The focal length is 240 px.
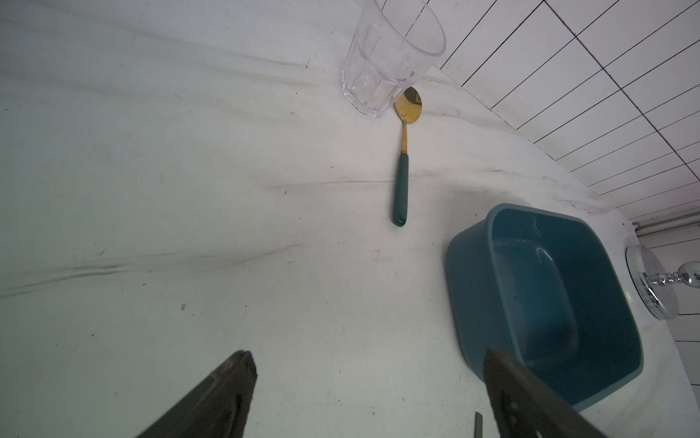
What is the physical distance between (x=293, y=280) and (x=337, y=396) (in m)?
0.08

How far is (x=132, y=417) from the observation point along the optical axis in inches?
4.85

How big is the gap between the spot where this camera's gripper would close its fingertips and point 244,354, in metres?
0.04

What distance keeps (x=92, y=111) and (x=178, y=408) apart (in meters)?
0.19

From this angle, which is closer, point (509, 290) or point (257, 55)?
point (257, 55)

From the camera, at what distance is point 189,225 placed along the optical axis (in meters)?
0.16

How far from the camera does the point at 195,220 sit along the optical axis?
0.16 m

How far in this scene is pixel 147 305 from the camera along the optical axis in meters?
0.14

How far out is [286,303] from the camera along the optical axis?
0.575 ft

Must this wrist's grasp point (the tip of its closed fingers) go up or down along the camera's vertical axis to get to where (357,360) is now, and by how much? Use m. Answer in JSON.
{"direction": "down", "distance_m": 0.049}

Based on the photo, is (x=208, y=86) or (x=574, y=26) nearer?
(x=208, y=86)

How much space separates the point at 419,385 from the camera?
205 mm

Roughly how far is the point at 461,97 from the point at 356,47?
0.25 metres

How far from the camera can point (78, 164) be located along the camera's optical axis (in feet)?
0.47

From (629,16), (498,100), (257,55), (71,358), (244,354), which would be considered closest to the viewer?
(244,354)

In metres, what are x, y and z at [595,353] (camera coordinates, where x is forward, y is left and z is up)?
(0.291, -0.278, -0.148)

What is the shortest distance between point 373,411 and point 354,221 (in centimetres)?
13.9

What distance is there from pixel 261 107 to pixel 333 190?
0.305ft

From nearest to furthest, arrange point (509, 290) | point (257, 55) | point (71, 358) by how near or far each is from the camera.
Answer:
point (71, 358) < point (257, 55) < point (509, 290)

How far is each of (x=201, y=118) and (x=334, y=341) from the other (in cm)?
18.8

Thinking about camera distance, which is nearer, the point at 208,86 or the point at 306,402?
the point at 306,402

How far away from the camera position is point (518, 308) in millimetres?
295

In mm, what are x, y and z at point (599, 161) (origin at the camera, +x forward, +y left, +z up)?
(519, -503, 117)

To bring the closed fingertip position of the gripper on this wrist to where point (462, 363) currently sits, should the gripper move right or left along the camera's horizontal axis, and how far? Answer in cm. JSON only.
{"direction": "right", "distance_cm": 9.4}

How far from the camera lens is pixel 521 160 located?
0.44 meters

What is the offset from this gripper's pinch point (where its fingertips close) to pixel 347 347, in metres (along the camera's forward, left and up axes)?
(0.091, 0.010, -0.040)

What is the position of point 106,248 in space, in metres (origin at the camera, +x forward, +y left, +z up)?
(0.139, 0.145, -0.015)
